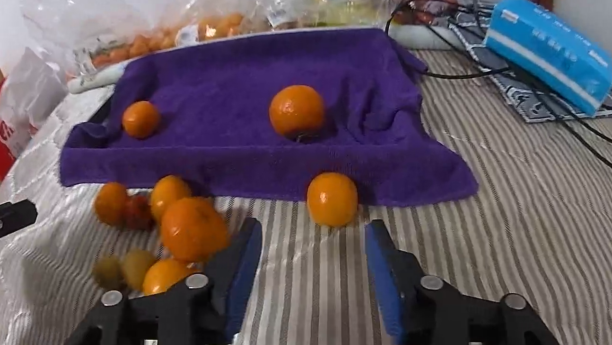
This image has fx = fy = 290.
Q1. Ignore everything else; how wide is the orange @ 331,194 in m? Reply in plain English.
A1. Somewhere near 0.030 meters.

Q2. So how far is the blue box @ 523,33 from the purple towel @ 216,138 in m? Reply in plain English.
A2. Roughly 0.327 meters.

